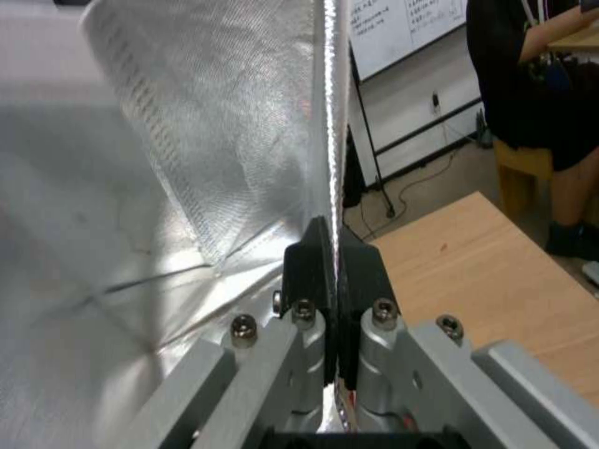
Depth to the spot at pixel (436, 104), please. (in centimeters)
Around 258 centimeters.
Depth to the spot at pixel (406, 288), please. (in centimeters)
Around 54 centimeters.
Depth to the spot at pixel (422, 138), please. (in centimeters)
Around 263 centimeters.
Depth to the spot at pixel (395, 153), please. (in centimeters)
Around 268 centimeters.
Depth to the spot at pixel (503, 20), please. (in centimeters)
Around 126 centimeters.
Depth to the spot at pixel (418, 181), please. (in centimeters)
Around 255 centimeters.
